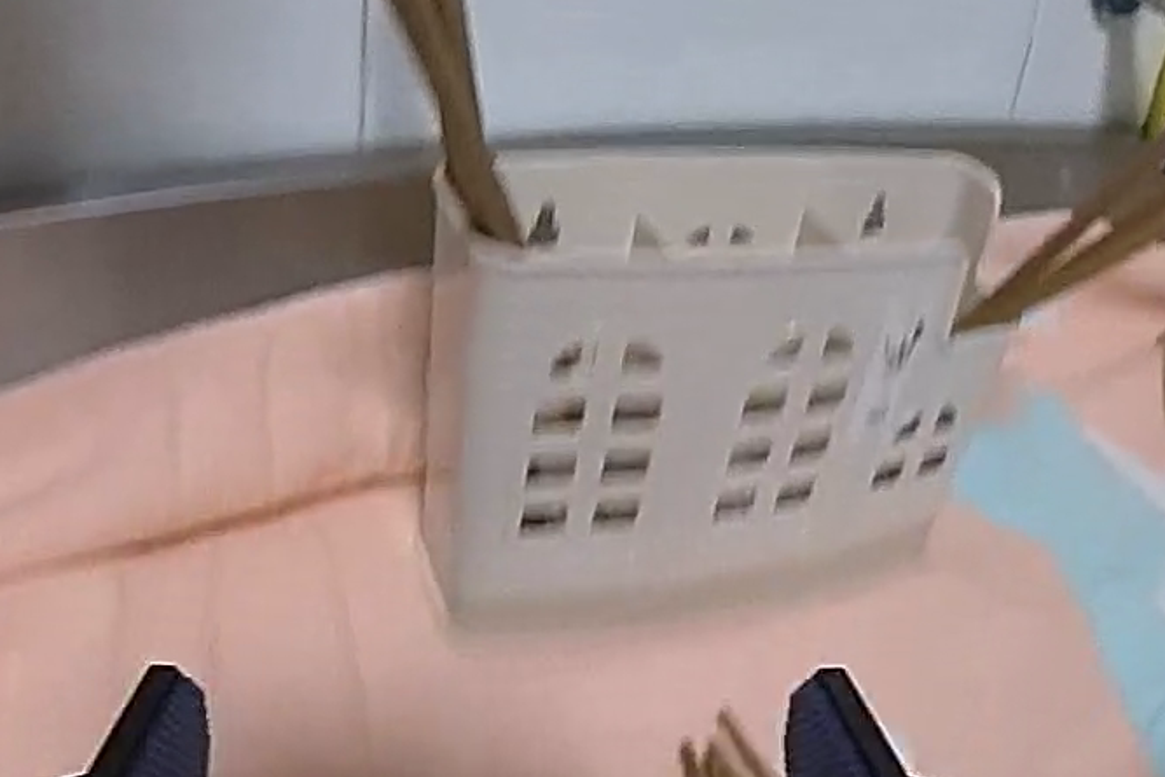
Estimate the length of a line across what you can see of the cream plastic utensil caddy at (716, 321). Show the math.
Physical span ≈ 14.4 cm
Edges: (716, 151), (716, 598)
Span in the image = 598 - 151 = 447 px
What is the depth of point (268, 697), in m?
0.313
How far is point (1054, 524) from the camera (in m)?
0.410
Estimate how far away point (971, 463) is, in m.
0.441
